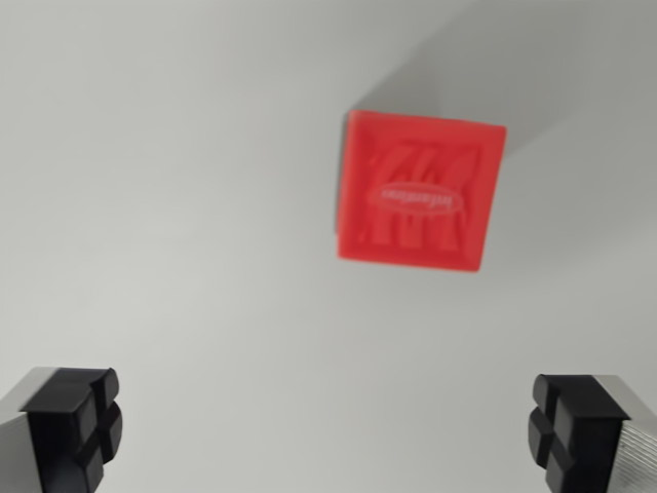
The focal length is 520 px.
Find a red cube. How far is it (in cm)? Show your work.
Pixel: (418, 175)
Edges: (341, 183), (492, 198)
Size in the image = √((492 - 341)² + (198 - 183)²) = 152 px
Real size ≈ 5.6 cm
Depth = focal length × real size / size in the image = 520 × 5.6 / 152 = 19.2 cm
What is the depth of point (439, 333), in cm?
32.1
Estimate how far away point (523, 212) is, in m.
0.300
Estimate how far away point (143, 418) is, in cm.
33.9
